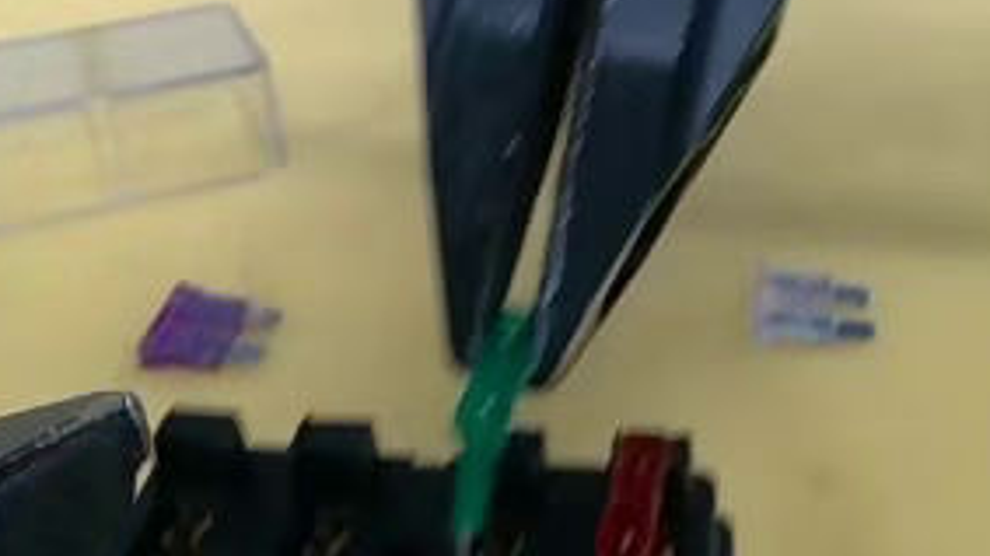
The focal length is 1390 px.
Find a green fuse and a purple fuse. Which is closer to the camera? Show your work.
Green fuse: at (501, 368), depth ≈ 12.3 cm
Purple fuse: at (197, 333), depth ≈ 21.9 cm
Depths: 12.3 < 21.9
Answer: green fuse
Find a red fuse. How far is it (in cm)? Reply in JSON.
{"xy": [634, 543], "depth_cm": 12.5}
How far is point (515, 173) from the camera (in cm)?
12.0
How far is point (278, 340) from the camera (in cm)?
21.8
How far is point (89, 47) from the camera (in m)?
0.27
